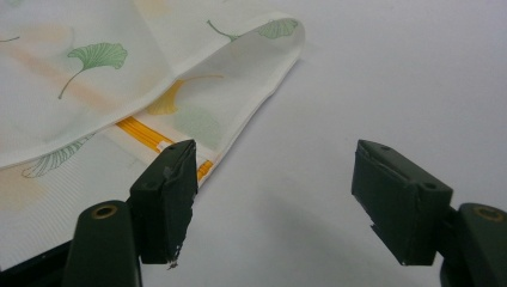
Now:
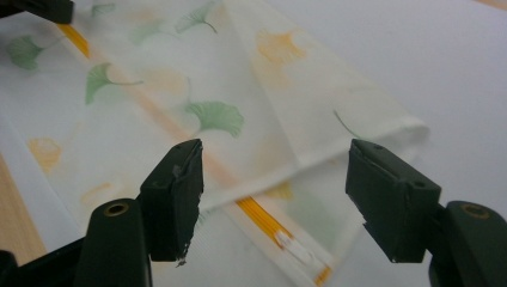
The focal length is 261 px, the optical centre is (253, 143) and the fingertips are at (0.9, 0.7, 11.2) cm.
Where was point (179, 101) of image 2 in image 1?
[61, 48]
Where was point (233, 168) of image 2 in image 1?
[114, 95]
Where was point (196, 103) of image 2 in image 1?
[79, 48]
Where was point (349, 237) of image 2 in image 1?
[233, 133]
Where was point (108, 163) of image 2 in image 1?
out of view
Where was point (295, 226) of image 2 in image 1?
[179, 135]
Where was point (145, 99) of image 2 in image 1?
[21, 52]
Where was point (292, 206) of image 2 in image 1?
[177, 119]
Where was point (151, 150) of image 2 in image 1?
[26, 96]
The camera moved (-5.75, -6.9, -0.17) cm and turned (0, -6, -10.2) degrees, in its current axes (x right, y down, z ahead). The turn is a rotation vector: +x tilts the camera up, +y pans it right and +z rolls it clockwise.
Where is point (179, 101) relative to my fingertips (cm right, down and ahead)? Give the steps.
Same point in image 1: (61, 48)
Lens distortion: small
Without the rotation = (61, 48) rotated by (0, 6, 10.2) degrees = (118, 26)
Parallax in y = 26 - 101 = -75 px
Pixels from centre = 26 - 143 = -117 px
Depth = (focal length × move down - pixels from centre × move ahead) / parallax = (261 × (-6.9) - (-117) × (-0.17)) / (-75) = (-1800.9 - 19.89) / (-75) = -1820.79 / (-75) = 24.3 cm
Right of the camera = (x - centre x) × depth / focal length = (179 - 253) × 24.3 / 261 = -6.9 cm
Down from the camera = (y - centre y) × depth / focal length = (101 - 143) × 24.3 / 261 = -3.9 cm
From the fingertips = (right, down, depth) - fingertips = (-6.9, -3.9, 24.3) - (0.9, 0.7, 11.2) = (-7.8, -4.6, 13.1) cm
Would the fingertips close on that exact spot? no
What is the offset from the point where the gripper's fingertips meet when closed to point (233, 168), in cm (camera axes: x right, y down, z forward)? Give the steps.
Same point in image 1: (114, 95)
Lens distortion: small
Without the rotation = (114, 95) rotated by (0, 6, 10.2) degrees = (157, 77)
Parallax in y = 77 - 168 = -91 px
Pixels from centre = 77 - 143 = -66 px
Depth = (focal length × move down - pixels from centre × move ahead) / parallax = (261 × (-6.9) - (-66) × (-0.17)) / (-91) = (-1800.9 - 11.22) / (-91) = -1812.12 / (-91) = 19.9 cm
Right of the camera = (x - centre x) × depth / focal length = (233 - 253) × 19.9 / 261 = -1.5 cm
Down from the camera = (y - centre y) × depth / focal length = (168 - 143) × 19.9 / 261 = 1.9 cm
From the fingertips = (right, down, depth) - fingertips = (-1.5, 1.9, 19.9) - (0.9, 0.7, 11.2) = (-2.4, 1.2, 8.7) cm
Would the fingertips close on that exact spot? no
